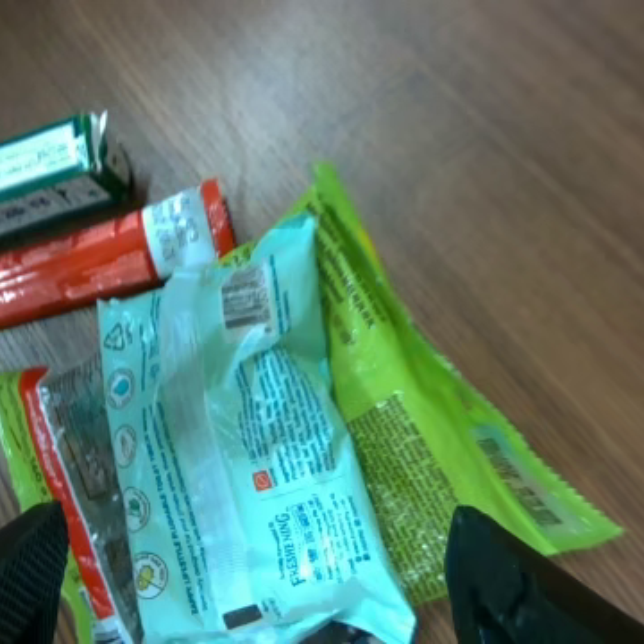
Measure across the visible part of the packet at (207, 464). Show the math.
Physical span ≈ 6.8 cm
Edges: (122, 486), (346, 430)
Span in pixels = √((346 - 122)² + (486 - 430)²) = 231 px
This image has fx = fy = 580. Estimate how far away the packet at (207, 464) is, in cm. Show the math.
Depth = focal length × physical span / span in pixels = 580 × 6.8 / 231 = 17.1 cm
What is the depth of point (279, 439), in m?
0.164
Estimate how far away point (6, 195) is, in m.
0.220
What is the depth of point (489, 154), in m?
0.215
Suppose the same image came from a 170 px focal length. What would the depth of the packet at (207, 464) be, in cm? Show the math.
Depth = focal length × physical span / span in pixels = 170 × 6.8 / 231 = 5.0 cm
